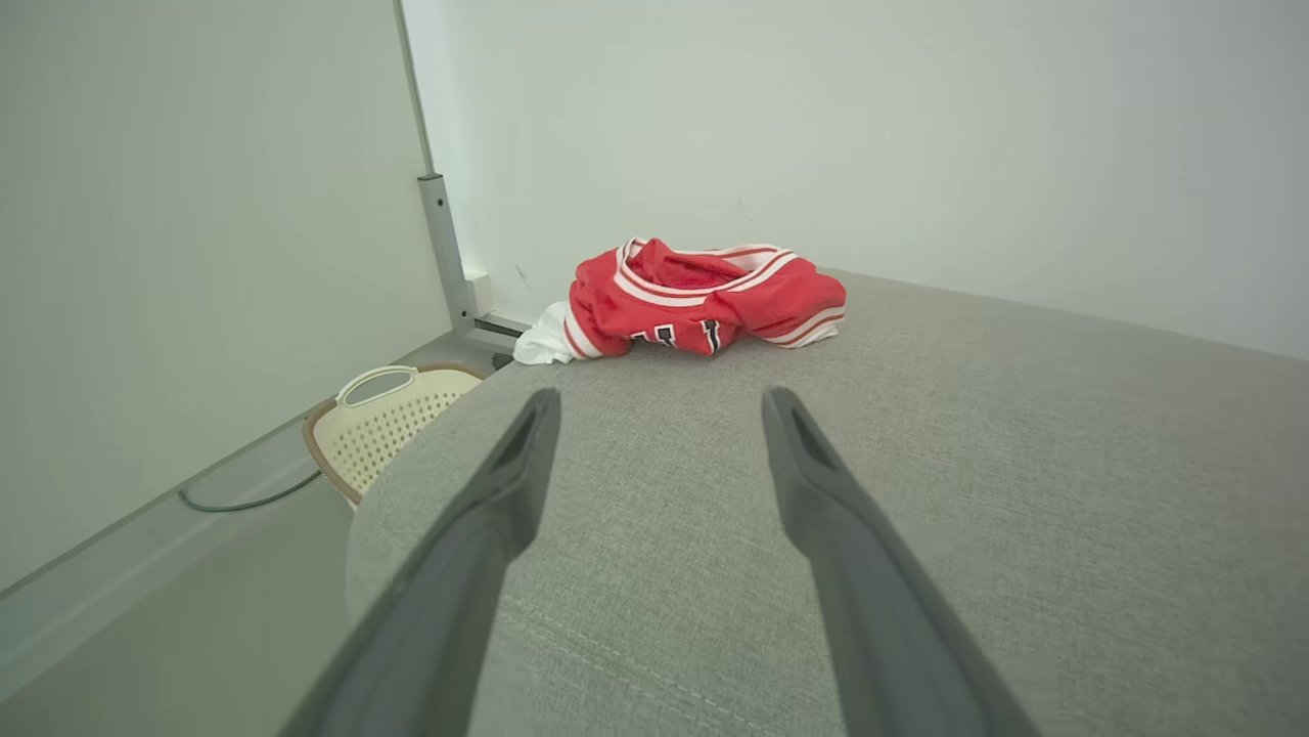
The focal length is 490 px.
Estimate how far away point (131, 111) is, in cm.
50.1
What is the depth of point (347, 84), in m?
0.70
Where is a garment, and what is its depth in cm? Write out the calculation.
Pixel: (688, 300)
Edges: (567, 302), (843, 288)
Apparent size = sqrt((843 - 567)^2 + (302 - 288)^2) = 276 px
Real size ≈ 20.7 cm
Depth = focal length * real size / apparent size = 490 * 20.7 / 276 = 36.8 cm
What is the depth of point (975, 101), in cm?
55.4
